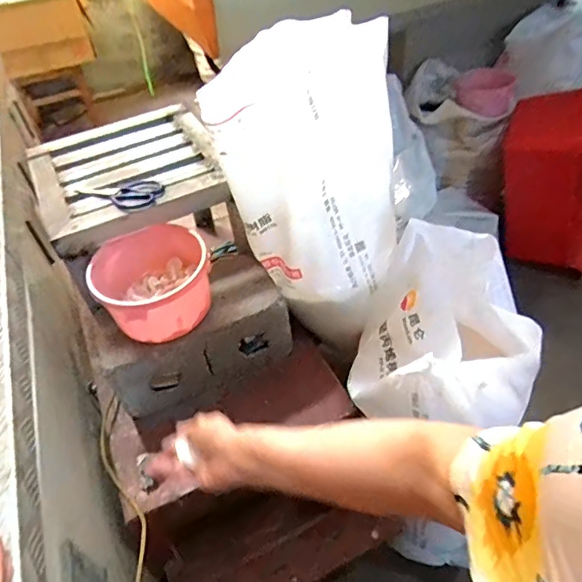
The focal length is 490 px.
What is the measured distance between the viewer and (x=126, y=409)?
100.3cm

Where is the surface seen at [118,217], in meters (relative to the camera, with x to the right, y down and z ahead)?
(-0.326, -0.138, 0.932)

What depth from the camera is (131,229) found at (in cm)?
96.0

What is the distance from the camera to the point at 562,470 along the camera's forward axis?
0.698ft

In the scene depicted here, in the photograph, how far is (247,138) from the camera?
0.793 m

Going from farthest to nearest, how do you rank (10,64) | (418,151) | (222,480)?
(10,64) > (418,151) > (222,480)

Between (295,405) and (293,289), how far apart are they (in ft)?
0.779

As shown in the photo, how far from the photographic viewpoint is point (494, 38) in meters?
1.584

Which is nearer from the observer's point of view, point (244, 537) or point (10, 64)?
point (244, 537)

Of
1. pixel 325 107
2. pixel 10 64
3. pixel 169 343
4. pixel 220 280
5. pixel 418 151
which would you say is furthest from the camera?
pixel 10 64

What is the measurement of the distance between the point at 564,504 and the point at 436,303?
2.739ft

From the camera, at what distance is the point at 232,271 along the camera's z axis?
105.6cm

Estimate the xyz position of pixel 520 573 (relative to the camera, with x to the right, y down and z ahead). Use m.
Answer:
(0.113, 0.139, 0.244)

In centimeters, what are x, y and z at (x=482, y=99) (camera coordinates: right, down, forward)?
(79.2, -79.2, 204.5)

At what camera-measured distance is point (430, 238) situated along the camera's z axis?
0.931m

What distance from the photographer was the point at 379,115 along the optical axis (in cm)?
92.1

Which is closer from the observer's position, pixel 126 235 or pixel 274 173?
pixel 274 173

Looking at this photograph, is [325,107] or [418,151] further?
[418,151]

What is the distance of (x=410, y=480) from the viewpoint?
40.0cm

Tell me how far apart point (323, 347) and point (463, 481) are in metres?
0.835

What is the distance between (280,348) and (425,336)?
30.3cm

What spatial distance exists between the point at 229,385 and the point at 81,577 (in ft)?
1.434

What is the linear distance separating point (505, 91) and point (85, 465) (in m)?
1.970
